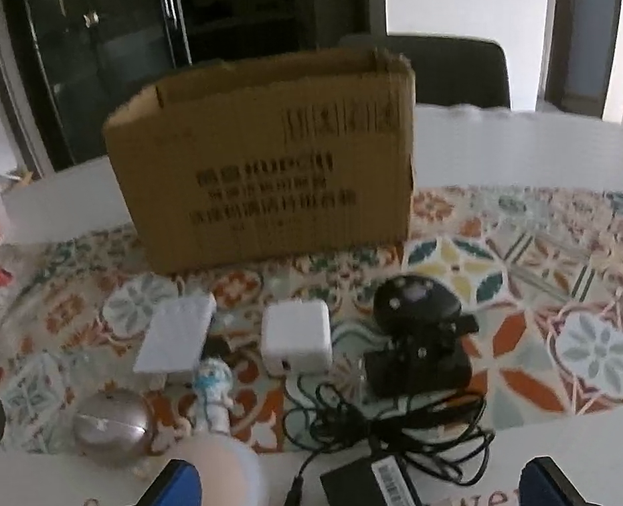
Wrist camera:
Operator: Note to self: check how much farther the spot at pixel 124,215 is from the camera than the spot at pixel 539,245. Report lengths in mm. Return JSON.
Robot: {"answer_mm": 149}
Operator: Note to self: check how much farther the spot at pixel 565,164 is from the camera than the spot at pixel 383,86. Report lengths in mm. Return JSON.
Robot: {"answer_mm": 220}
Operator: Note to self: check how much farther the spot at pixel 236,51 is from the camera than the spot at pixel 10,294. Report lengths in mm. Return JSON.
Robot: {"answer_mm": 2550}
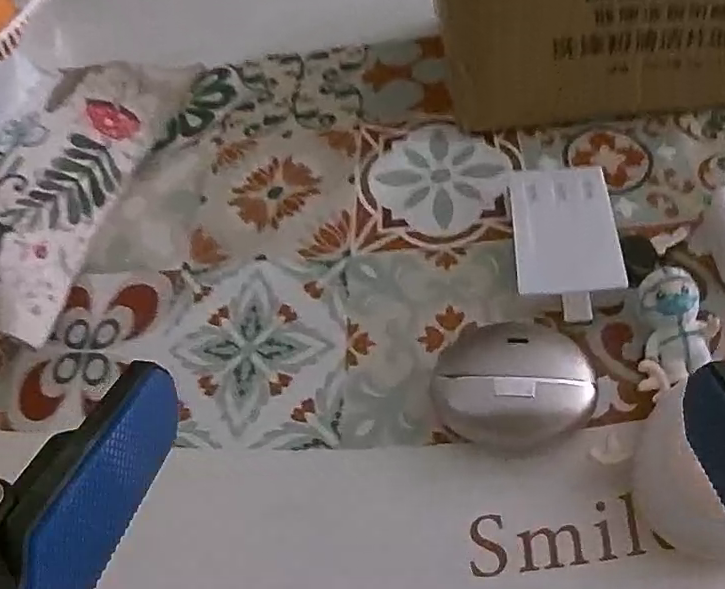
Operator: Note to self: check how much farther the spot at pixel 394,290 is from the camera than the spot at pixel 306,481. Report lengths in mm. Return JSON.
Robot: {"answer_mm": 46}
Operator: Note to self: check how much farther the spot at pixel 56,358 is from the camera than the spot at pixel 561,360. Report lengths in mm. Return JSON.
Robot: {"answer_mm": 80}
